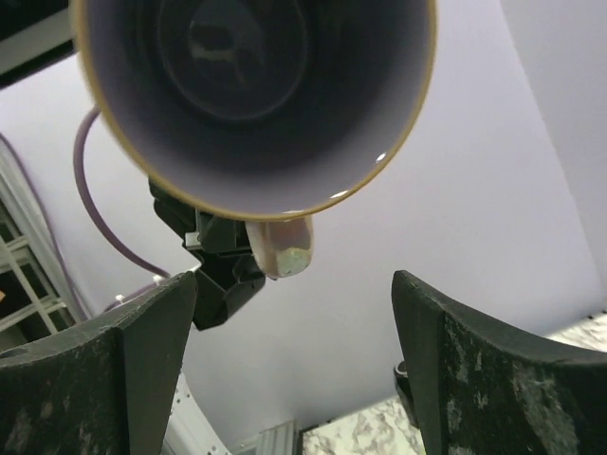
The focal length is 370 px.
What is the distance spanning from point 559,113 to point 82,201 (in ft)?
3.156

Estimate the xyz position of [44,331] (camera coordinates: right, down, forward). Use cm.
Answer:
(-151.5, 58.4, 212.0)

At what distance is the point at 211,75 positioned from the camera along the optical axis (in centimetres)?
17.5

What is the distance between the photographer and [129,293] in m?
0.797

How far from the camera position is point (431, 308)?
10.0 centimetres

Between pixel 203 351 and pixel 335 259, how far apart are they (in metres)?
0.366

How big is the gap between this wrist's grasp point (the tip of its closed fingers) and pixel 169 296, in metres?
0.048

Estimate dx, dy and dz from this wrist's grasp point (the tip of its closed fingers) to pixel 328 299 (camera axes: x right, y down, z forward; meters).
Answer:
(0.054, 0.131, 0.662)

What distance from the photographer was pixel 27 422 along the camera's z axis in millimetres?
61

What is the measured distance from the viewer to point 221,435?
88.0 cm

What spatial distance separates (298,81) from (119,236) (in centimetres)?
71.6

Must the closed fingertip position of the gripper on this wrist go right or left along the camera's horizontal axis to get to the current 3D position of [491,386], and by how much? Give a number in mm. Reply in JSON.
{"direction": "right", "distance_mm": 39}

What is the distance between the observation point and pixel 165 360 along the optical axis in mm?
117

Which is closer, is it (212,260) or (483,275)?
(212,260)

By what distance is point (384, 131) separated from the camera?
124mm

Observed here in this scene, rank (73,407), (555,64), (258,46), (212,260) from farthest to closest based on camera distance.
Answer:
(555,64), (212,260), (258,46), (73,407)

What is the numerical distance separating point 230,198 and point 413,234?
0.716 meters

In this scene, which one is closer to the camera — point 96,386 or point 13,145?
point 96,386

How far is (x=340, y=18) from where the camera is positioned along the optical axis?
14.9 centimetres

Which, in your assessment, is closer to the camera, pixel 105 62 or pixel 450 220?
pixel 105 62

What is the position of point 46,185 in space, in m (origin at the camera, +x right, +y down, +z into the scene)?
(-0.533, -0.092, 0.755)

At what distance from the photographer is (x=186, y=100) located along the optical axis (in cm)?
16.9

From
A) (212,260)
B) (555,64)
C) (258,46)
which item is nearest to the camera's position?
(258,46)

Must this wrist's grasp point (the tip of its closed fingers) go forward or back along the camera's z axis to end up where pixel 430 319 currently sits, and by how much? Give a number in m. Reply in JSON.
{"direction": "back", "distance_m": 0.049}

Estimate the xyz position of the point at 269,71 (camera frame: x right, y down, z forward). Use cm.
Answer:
(-1.8, -7.6, 17.8)

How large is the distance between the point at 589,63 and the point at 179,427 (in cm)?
83.3

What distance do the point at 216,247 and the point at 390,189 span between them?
59.0 centimetres
